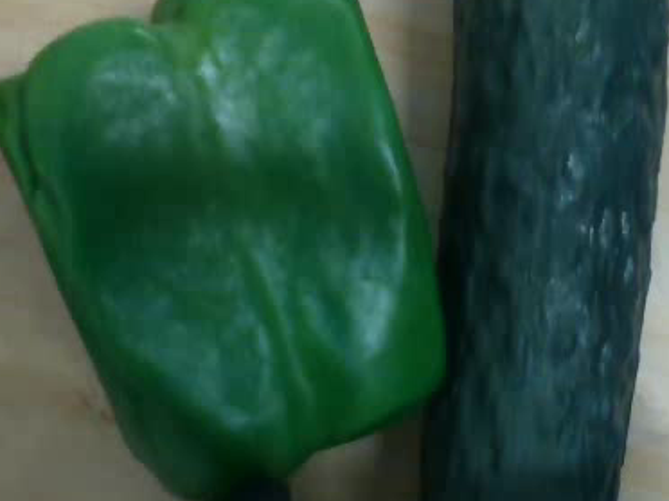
### Which one is closer up, the surface at (103,85) or the surface at (614,408)? Reply in plain English.
In the comparison between the surface at (103,85) and the surface at (614,408), the closer to the camera is the surface at (103,85).

### For this image, is the surface at (220,17) less than 4 inches away from the camera?
No

### What is the distance between the surface at (614,408) and the surface at (236,164), measured point to point in inches? Reply in plain English.
Taking depth into account, the surface at (614,408) and the surface at (236,164) are 3.1 inches apart.

### The surface at (236,164) — depth in inches? Reply in plain English.
The camera sees the surface at (236,164) at a depth of 6.4 inches.

